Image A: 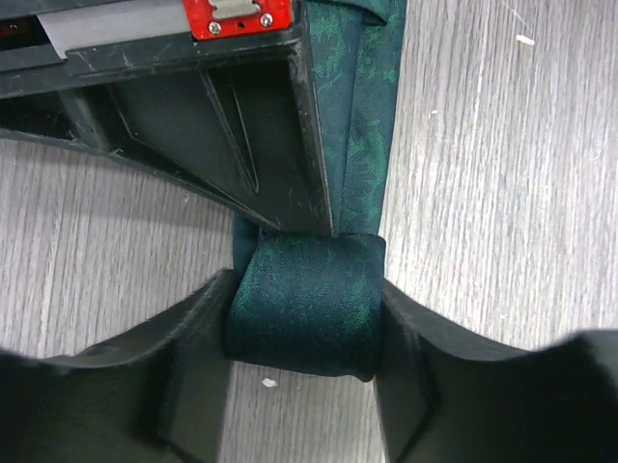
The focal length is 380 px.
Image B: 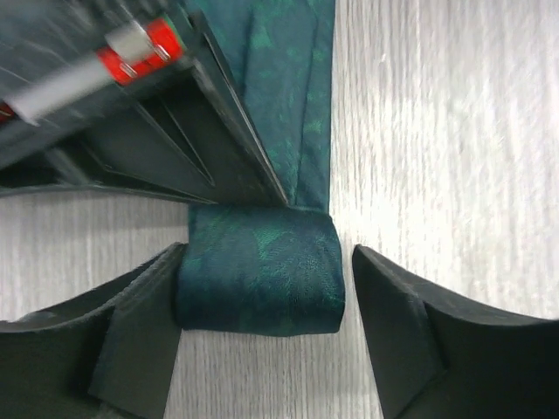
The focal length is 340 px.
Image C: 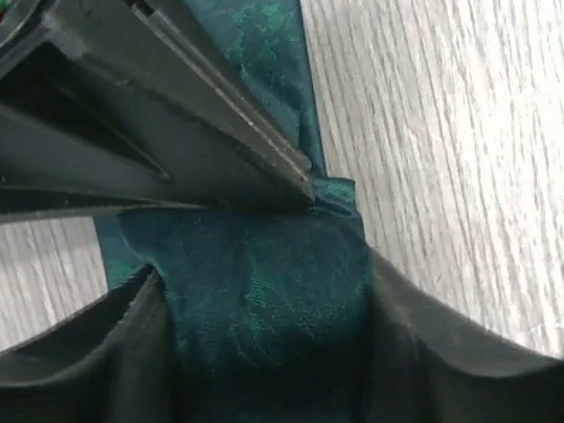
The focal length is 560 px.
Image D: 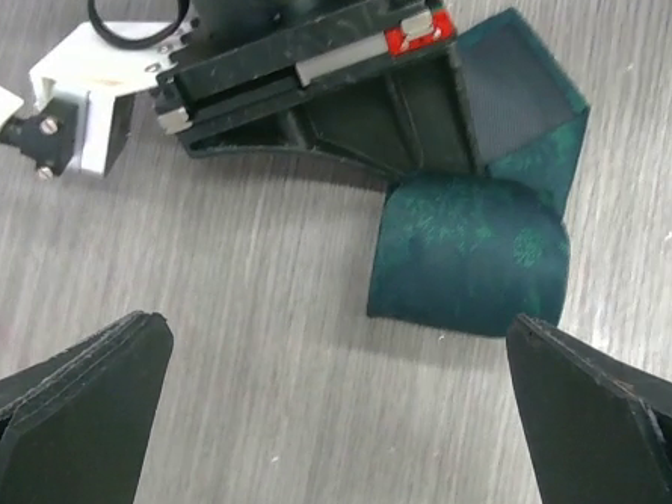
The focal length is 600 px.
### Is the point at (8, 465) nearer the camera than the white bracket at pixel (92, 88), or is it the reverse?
point at (8, 465)

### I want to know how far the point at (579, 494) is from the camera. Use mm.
106

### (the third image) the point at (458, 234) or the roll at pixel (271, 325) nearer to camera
roll at pixel (271, 325)

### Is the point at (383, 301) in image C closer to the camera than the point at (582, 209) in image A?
yes

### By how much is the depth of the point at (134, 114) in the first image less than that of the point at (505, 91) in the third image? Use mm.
45

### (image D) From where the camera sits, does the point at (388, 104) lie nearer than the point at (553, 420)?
no

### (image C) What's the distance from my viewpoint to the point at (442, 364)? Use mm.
70

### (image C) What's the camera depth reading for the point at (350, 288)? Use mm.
118

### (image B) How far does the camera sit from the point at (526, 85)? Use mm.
175

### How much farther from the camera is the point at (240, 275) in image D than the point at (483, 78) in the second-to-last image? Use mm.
114

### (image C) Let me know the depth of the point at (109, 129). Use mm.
121

